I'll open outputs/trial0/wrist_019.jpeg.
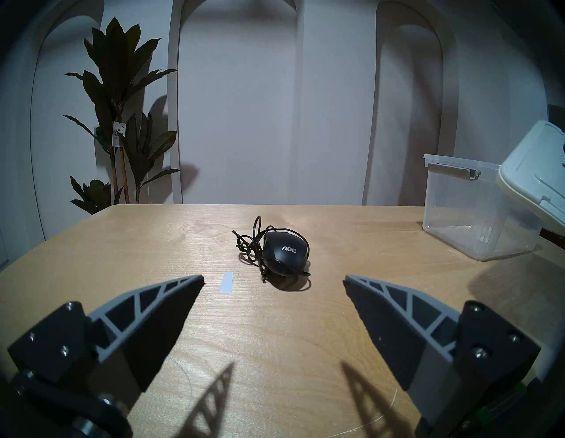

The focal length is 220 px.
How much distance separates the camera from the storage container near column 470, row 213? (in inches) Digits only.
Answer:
12.6
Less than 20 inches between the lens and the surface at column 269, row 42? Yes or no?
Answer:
No.
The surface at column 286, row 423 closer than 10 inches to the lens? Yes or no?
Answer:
Yes.
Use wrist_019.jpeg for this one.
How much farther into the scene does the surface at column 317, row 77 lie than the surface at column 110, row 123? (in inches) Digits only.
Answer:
12.1
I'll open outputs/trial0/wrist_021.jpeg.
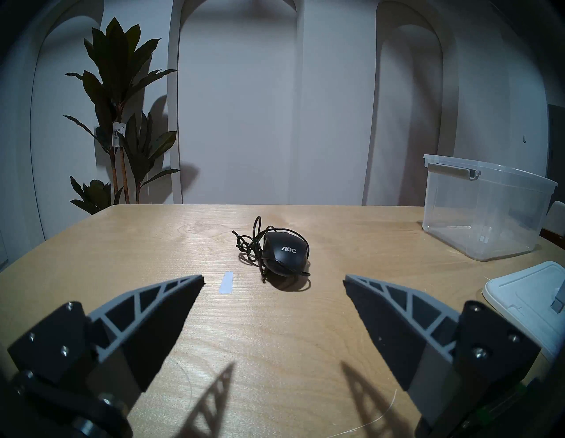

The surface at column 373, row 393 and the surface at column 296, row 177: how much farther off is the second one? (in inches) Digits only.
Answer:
50.8
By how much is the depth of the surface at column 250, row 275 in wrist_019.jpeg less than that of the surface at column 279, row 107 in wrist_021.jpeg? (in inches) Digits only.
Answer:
45.5
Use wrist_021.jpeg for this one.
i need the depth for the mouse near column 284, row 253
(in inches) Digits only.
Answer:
9.4
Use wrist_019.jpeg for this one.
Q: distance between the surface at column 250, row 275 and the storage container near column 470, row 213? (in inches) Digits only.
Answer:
14.7
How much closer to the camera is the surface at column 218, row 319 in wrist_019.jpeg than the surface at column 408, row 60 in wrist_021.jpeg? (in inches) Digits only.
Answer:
49.4
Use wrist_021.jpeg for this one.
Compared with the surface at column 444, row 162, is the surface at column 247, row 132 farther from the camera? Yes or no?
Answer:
Yes.
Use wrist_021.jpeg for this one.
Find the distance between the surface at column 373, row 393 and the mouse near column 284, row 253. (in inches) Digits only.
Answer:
5.9
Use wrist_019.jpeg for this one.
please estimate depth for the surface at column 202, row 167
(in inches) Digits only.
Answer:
58.4
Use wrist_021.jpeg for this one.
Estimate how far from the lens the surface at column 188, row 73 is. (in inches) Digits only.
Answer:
50.8
